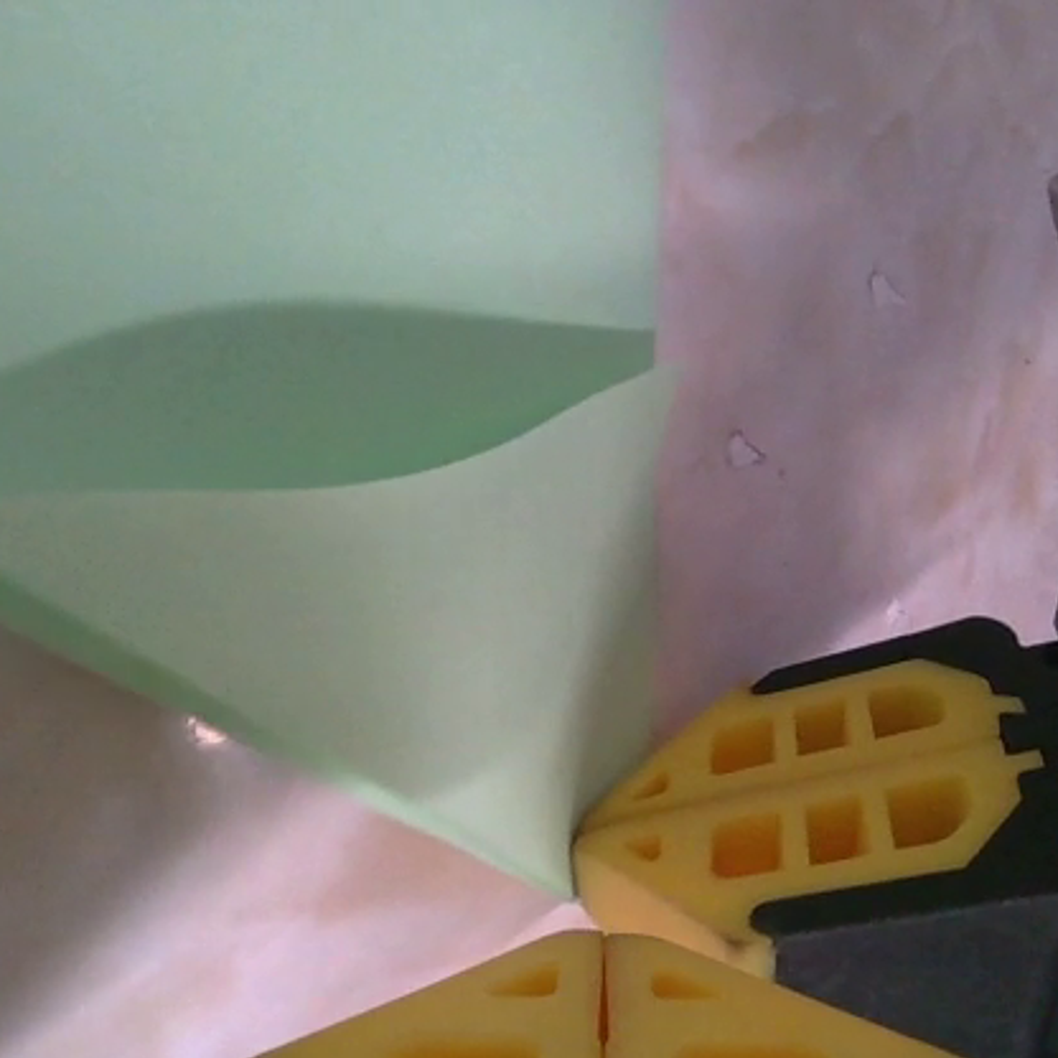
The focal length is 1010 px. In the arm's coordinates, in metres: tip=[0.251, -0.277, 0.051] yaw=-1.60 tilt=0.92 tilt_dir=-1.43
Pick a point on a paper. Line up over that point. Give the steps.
Paper: at (225, 324)
Where the gripper would land: (348, 851)
Offset right in the picture ≈ -0.009 m
Offset up in the picture ≈ 0.059 m
Picture right, in the arm's axes = (cos(yaw), sin(yaw)) = (cos(-1.60), sin(-1.60)) = (-0.029, -1.000)
Picture up, in the arm's axes = (-sin(yaw), cos(yaw)) = (1.000, -0.029)
Move = offset right × picture right + offset up × picture up = -0.009 × (-0.029, -1.000) + 0.059 × (1.000, -0.029) = (0.059, 0.007) m
New position = tip + move = (0.251, -0.277) + (0.059, 0.007) = (0.310, -0.270) m
Length of the move = √(0.059² + 0.007²) = 0.059 m
Lined up before moving (within 0.02 m)? 0.059 ≥ 0.02, so no
